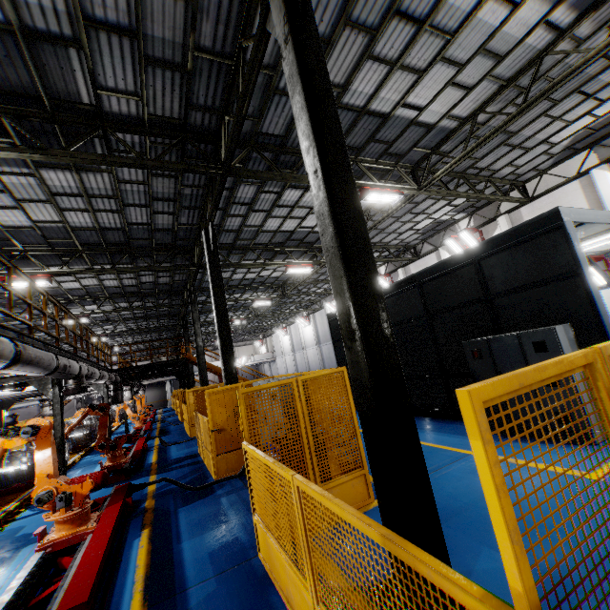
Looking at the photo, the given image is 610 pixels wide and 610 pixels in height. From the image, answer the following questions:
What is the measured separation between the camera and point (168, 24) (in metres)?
5.82

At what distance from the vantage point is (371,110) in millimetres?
8891

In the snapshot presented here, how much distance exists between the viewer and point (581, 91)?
9.77 metres

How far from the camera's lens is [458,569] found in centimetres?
328

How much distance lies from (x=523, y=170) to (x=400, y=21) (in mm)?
11223

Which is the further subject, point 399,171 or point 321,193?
point 399,171

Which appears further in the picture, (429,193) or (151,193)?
(429,193)

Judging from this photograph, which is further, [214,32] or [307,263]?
[307,263]

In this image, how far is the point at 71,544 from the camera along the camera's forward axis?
4980 millimetres

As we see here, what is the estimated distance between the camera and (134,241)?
13.8 metres

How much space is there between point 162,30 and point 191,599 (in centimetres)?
921

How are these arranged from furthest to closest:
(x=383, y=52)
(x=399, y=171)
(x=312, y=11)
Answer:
(x=399, y=171)
(x=383, y=52)
(x=312, y=11)

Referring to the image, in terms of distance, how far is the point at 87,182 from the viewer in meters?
9.52

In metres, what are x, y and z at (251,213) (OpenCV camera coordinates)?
(-2.34, -4.01, 13.28)

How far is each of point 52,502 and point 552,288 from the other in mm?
10316

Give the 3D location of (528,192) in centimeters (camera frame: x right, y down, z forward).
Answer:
(1125, -568, 1535)

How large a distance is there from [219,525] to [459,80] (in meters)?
12.0

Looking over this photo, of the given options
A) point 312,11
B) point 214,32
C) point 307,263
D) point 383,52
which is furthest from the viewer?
point 307,263

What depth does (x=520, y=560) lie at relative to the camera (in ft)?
3.36

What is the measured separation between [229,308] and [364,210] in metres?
19.6

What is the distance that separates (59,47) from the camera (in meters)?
5.84

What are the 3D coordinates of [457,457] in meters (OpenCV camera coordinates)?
(3.12, 3.11, 6.23)

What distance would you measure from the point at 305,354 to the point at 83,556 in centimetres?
3632
